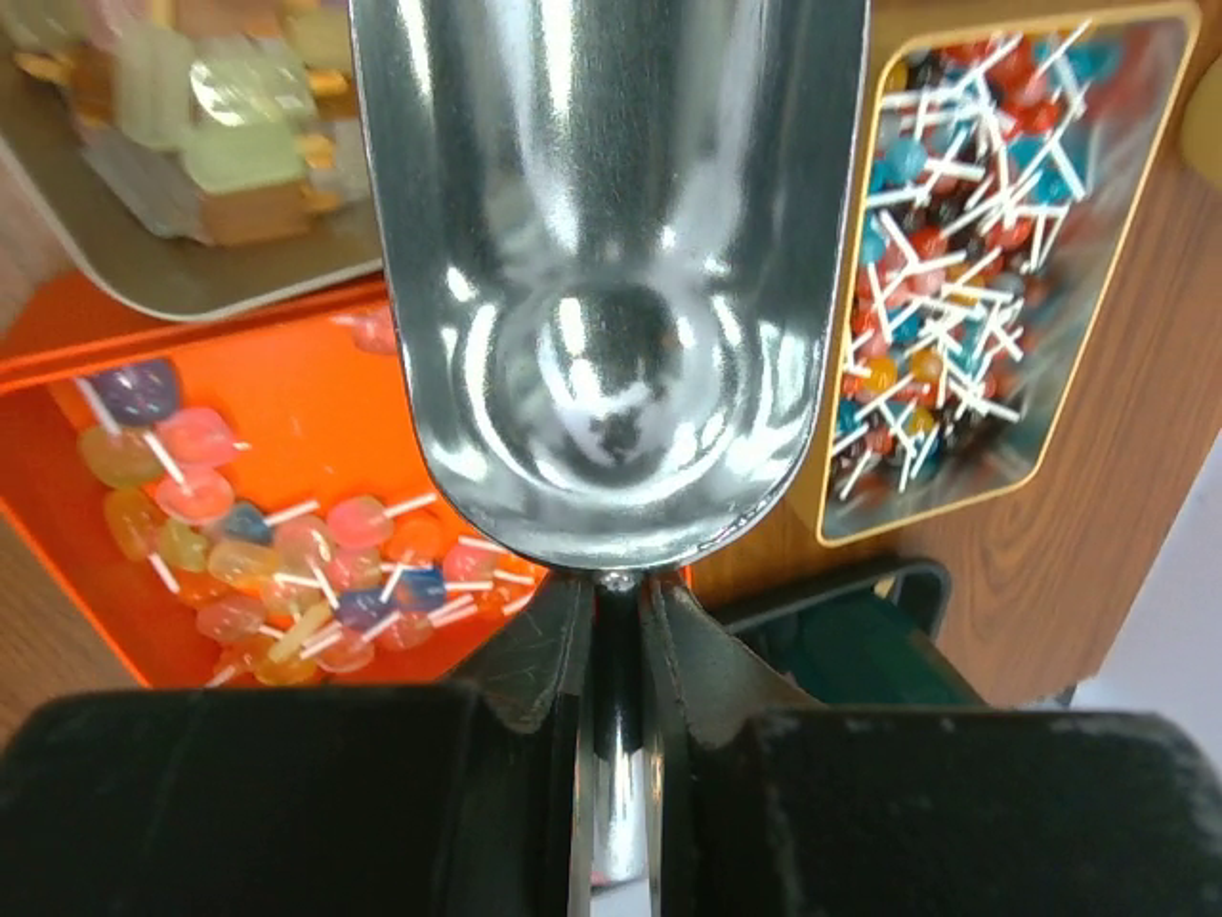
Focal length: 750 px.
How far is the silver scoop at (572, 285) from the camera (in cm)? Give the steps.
Real span ~ 5.9 cm
Edges: (390, 285), (835, 285)
Span in pixels = 835 - 390 = 445 px
Depth = focal length * real span / span in pixels = 750 * 5.9 / 445 = 9.9 cm
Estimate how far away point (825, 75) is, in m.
0.09
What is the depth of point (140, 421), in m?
0.23
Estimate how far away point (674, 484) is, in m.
0.11
